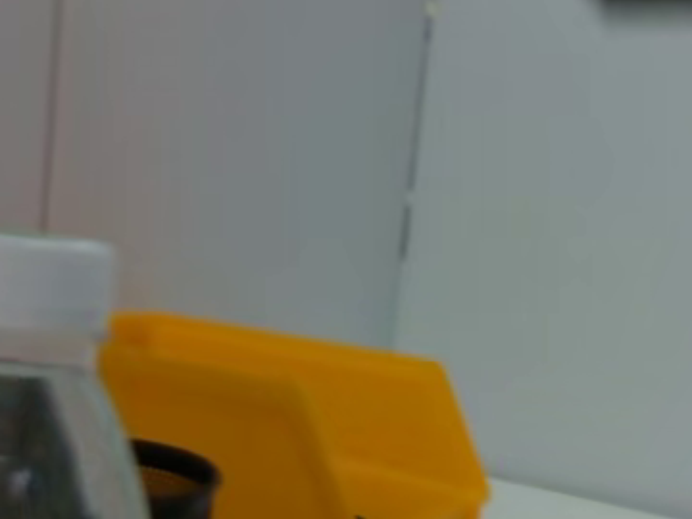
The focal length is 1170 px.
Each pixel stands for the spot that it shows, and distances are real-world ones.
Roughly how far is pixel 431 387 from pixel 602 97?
0.37m

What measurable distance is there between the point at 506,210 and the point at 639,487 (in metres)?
0.23

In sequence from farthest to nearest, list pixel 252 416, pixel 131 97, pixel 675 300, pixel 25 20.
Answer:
pixel 675 300
pixel 131 97
pixel 25 20
pixel 252 416

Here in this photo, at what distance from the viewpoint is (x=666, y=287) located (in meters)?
0.85

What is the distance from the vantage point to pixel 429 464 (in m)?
0.58

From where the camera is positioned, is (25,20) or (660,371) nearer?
(25,20)

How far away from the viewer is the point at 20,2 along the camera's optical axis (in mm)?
561

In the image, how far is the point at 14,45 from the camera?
1.838 feet

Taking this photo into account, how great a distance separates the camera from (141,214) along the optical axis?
653mm

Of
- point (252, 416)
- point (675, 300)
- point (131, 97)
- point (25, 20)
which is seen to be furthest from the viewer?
point (675, 300)

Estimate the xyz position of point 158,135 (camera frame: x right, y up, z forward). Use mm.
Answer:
(-104, 68, 659)

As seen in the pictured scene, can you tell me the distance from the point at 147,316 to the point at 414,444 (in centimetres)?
17.3

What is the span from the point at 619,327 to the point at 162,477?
0.54m

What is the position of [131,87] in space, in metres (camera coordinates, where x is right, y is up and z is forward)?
(-0.114, 0.091, 0.635)

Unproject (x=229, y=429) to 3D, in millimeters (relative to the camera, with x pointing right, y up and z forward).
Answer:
(-48, -70, 480)

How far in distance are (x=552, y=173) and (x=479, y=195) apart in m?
0.06

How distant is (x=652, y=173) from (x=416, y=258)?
0.641ft

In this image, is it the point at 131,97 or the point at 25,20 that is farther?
the point at 131,97

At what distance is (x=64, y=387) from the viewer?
227 mm

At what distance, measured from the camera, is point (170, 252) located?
68.0 centimetres

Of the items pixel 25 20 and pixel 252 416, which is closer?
pixel 252 416

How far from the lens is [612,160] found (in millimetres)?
864

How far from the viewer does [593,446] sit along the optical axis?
873 mm
